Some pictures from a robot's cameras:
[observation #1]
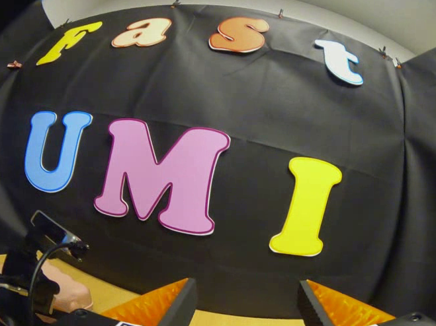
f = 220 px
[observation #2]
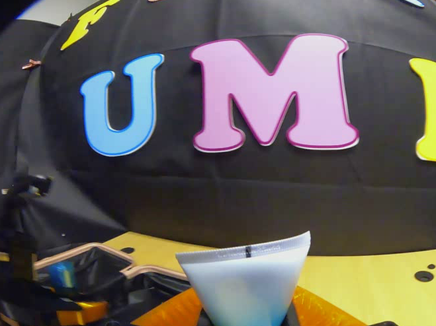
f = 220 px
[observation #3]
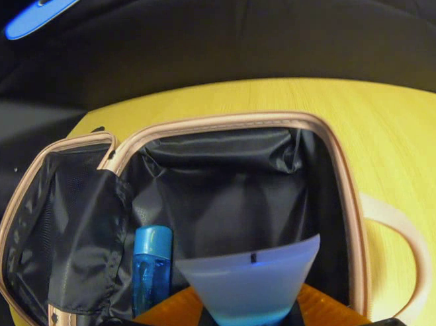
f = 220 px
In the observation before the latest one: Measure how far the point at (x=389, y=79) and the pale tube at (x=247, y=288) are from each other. My estimate is 52.2 centimeters.
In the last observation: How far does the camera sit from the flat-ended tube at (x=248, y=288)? 6.6 centimeters from the camera.
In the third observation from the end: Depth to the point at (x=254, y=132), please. About 55.5 centimeters from the camera.
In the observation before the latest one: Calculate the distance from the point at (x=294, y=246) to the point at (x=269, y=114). I'd say 39.4 centimeters.
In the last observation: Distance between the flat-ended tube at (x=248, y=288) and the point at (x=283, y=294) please They're about 1.9 centimeters apart.
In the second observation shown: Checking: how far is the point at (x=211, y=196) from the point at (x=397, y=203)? Just about 47.1 centimeters.
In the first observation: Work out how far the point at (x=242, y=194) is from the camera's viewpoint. The point at (x=242, y=194) sits about 52.7 centimeters away.
